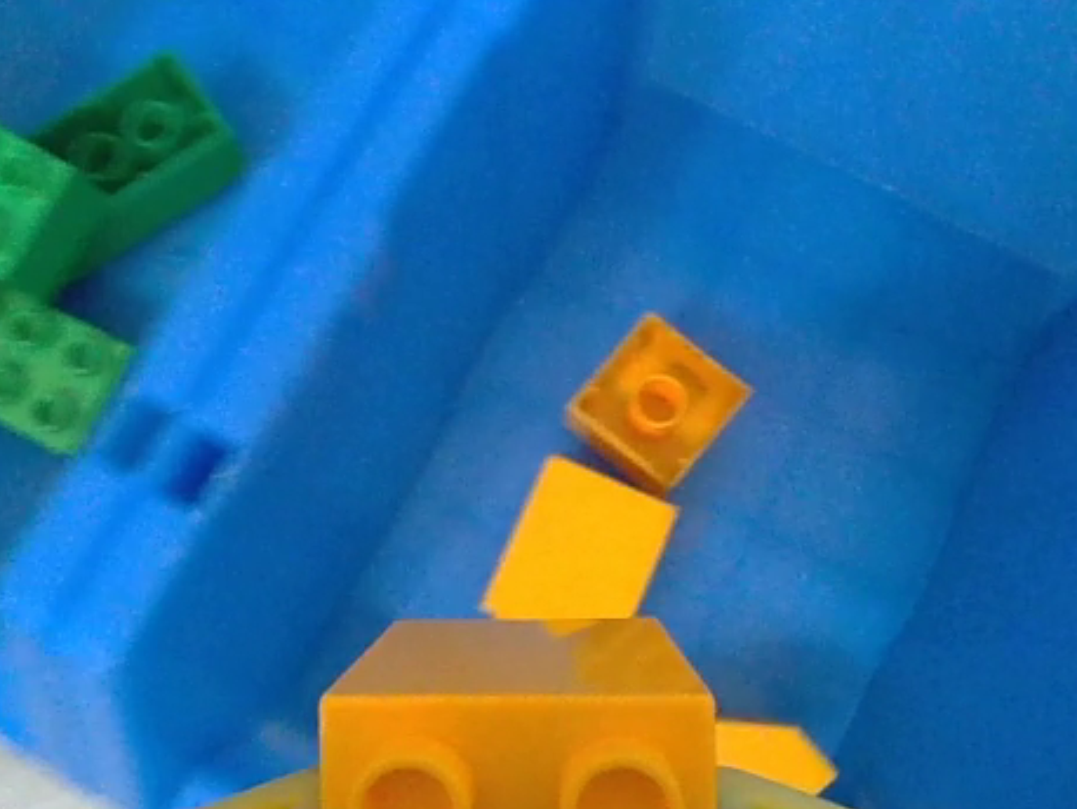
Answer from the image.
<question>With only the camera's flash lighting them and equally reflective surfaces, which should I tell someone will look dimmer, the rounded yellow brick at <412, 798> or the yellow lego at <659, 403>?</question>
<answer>the yellow lego</answer>
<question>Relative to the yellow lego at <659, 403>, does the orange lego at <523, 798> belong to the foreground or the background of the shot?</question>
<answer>the foreground</answer>
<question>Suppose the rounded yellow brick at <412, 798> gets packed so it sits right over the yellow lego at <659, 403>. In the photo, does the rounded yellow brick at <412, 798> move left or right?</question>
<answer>right</answer>
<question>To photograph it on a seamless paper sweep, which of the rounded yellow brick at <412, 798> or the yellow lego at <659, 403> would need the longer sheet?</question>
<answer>the yellow lego</answer>
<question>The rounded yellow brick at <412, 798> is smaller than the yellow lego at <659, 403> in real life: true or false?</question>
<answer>true</answer>
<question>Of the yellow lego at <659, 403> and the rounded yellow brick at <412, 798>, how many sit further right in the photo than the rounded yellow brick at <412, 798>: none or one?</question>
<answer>one</answer>
